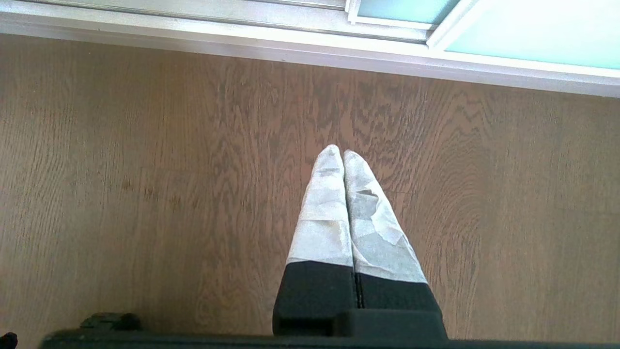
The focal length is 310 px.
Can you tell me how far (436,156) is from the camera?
591 mm

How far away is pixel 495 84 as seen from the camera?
585mm

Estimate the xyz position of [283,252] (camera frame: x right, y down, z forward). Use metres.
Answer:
(-0.052, 0.144, 0.586)

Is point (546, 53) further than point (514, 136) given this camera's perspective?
No

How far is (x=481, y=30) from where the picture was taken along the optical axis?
41.5cm

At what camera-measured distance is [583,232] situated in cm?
61.1

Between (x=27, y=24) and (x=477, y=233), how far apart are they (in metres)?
0.909

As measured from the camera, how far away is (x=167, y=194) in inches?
22.86

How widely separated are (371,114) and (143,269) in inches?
20.41

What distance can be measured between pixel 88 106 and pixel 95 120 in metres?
0.031

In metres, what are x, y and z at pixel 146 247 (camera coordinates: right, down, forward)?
(-0.309, 0.136, 0.580)

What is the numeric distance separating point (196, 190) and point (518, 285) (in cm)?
65.4

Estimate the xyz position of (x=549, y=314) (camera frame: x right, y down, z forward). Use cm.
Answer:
(47.6, 27.8, 61.3)

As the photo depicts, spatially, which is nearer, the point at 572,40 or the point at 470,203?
the point at 572,40

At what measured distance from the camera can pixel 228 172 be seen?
0.582 meters

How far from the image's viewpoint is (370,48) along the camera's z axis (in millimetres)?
512

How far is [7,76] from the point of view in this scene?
57.5 cm

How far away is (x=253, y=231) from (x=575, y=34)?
0.569 m

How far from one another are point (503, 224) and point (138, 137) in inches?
28.44

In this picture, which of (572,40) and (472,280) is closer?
(572,40)

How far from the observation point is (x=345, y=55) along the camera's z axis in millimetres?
540
